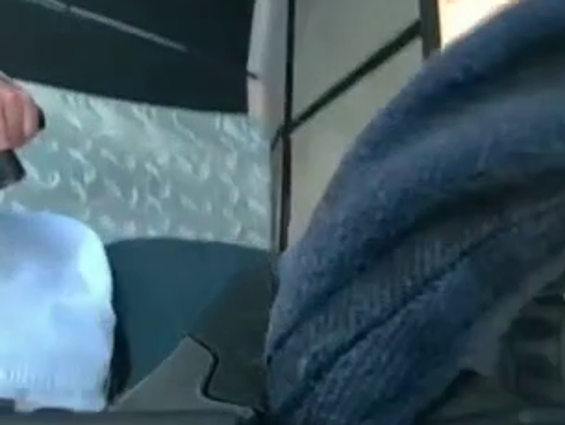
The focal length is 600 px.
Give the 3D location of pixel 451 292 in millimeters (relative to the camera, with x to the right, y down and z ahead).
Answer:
(19, 9, 71)

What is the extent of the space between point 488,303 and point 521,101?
0.94 inches

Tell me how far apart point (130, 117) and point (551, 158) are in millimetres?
2469

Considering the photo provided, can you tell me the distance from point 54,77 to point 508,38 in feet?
8.013

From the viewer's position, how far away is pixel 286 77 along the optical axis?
2793 mm

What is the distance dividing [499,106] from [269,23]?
314.7 centimetres

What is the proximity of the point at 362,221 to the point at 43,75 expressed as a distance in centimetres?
243.4

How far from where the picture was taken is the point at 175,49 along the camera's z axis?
262.1 centimetres

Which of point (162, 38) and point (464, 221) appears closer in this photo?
point (464, 221)

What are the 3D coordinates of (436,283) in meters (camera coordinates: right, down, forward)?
(0.017, 0.008, 0.071)

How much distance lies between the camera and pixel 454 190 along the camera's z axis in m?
0.071

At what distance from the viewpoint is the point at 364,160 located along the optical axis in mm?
77

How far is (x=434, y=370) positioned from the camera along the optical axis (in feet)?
0.220

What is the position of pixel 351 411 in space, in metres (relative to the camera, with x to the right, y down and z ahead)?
(0.007, 0.021, 0.066)

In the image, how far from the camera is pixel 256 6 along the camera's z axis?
2976mm

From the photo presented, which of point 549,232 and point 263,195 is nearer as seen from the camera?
point 549,232

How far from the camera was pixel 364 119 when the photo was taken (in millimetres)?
2133

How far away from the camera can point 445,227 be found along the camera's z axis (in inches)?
2.84

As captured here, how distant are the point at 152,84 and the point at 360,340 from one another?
8.448 ft

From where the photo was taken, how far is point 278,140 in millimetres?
2691

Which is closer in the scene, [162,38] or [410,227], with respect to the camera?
[410,227]
